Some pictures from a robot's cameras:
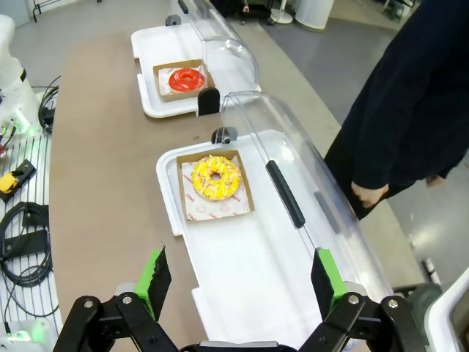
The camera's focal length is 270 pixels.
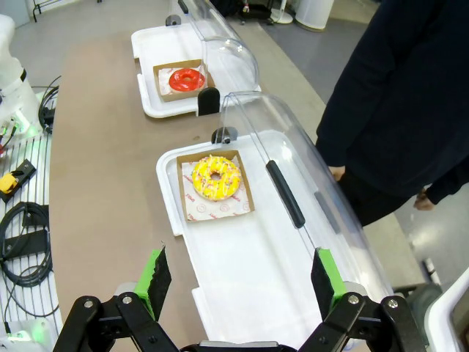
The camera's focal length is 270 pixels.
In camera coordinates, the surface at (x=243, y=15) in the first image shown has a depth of 256.5 centimeters.
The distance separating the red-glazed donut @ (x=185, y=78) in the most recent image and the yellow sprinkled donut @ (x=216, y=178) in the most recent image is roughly 30.8 centimeters.
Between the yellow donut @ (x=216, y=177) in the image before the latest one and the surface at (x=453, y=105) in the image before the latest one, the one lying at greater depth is the yellow donut @ (x=216, y=177) in the image before the latest one.
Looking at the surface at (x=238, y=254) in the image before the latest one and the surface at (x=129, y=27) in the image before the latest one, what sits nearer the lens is the surface at (x=238, y=254) in the image before the latest one.
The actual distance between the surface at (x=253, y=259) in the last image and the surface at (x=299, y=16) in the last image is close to 329.8 centimeters.
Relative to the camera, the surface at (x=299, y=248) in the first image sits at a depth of 48.4 centimeters.
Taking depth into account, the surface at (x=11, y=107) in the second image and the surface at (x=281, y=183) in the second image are 86.3 centimeters apart.
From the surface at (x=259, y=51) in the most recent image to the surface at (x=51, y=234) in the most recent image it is 243.2 centimeters.
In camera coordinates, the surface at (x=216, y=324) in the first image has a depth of 38.4 centimeters.
